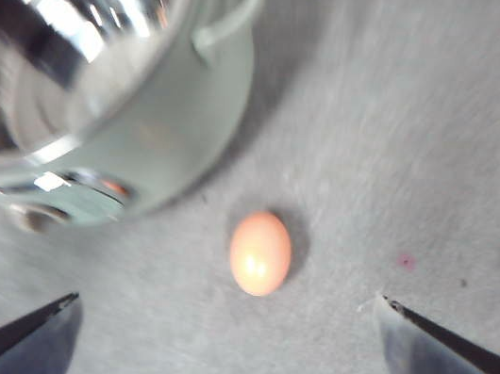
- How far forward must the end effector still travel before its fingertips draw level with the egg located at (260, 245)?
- About 5.8 in
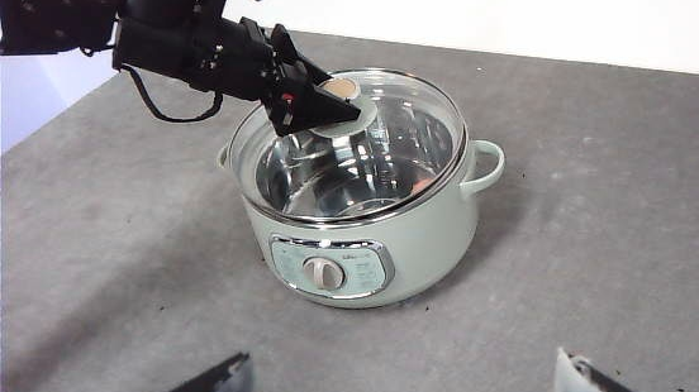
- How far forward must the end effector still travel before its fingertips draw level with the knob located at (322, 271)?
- About 14.7 in
